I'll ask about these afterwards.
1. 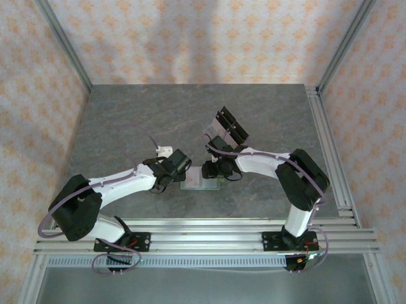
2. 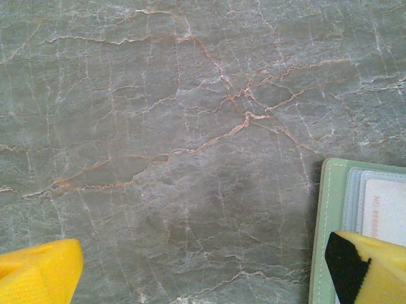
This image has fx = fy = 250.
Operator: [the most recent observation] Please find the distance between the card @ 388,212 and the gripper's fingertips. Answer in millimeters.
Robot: Measured from the fingertips, the card @ 388,212 is 101 mm away.
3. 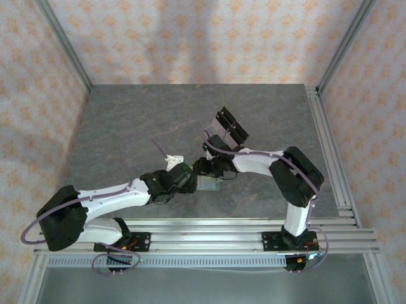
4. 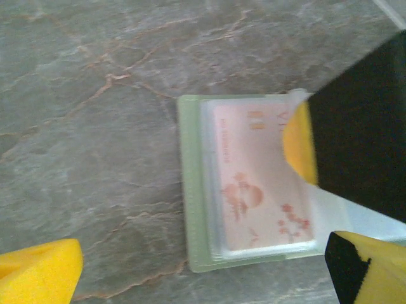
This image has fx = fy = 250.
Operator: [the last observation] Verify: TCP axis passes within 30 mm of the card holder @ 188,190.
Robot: yes
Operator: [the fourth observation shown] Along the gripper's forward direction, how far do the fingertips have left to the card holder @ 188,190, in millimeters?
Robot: Along where the gripper points, the separation between its tips and the card holder @ 188,190 is 57 mm.
